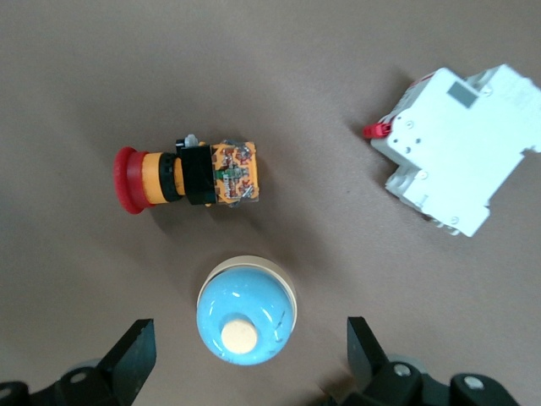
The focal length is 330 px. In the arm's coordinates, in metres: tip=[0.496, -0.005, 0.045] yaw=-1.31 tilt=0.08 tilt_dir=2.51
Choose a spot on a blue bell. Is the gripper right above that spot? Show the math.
Blue bell: pixel (246, 310)
Spot straight below the gripper: (254, 307)
Offset right in the image ≈ -0.004 m
Offset up in the image ≈ -0.002 m
Image right, in the arm's axes = (cos(yaw), sin(yaw)) = (cos(-1.31), sin(-1.31)) = (0.258, -0.966)
Image up, in the arm's axes = (-sin(yaw), cos(yaw)) = (0.966, 0.258)
Move = offset right × image right + offset up × image up = -0.004 × (0.258, -0.966) + (-0.002) × (0.966, 0.258) = (-0.003, 0.003) m
Goal = tip + move = (0.496, -0.005) + (-0.003, 0.003) = (0.493, -0.002) m
Length of the move = √((-0.003)² + 0.003²) = 0.004 m
Lined up (within 0.02 m)? 0.004 < 0.02, so yes
